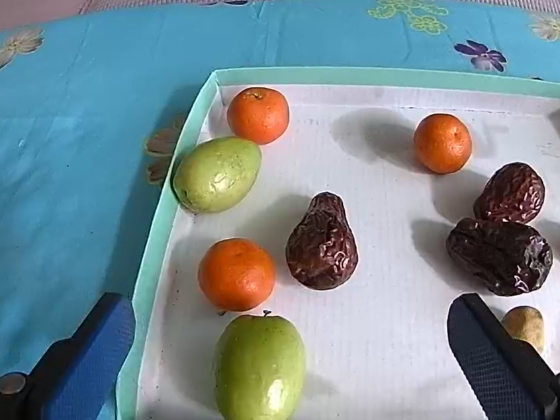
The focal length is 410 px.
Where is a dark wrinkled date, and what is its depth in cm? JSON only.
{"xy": [322, 242], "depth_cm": 18.0}
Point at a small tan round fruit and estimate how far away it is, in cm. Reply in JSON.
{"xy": [524, 324], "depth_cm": 15.7}
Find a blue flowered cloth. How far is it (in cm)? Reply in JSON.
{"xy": [21, 159], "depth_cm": 27.4}
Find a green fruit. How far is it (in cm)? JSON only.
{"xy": [260, 372], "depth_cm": 14.2}
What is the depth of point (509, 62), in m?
0.31
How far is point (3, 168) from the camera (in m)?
0.27
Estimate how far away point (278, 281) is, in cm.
20.3
